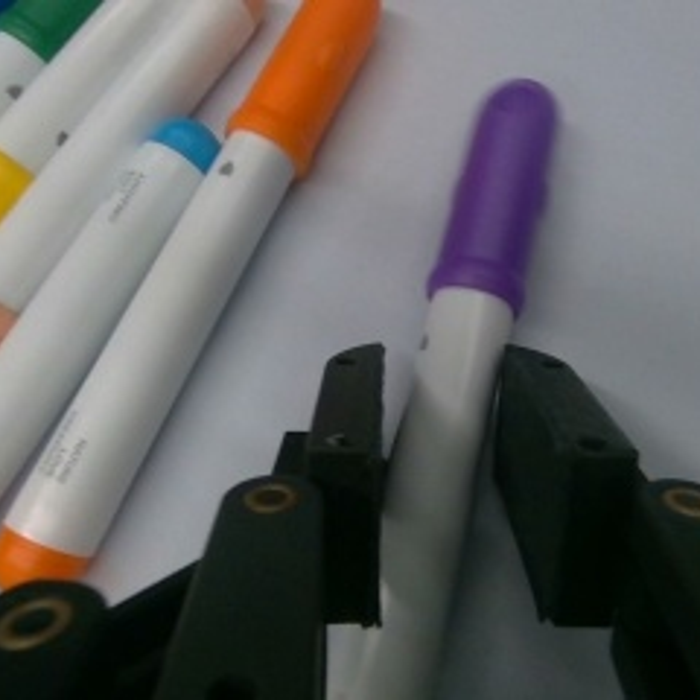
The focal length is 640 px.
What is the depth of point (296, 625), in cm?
5.1
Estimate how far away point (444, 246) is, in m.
0.120
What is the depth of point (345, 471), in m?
0.071
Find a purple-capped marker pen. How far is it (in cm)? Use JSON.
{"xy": [476, 287], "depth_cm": 11.4}
